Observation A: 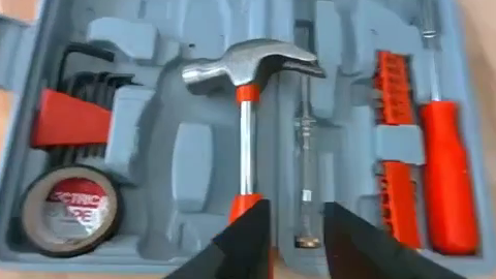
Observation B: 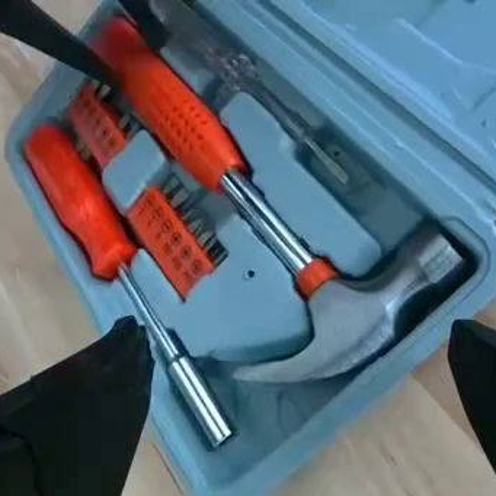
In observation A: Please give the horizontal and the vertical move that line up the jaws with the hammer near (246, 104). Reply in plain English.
That's 2.3 cm left and 2.3 cm up.
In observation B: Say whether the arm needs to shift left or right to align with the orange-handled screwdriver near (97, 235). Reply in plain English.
Confirmed: left.
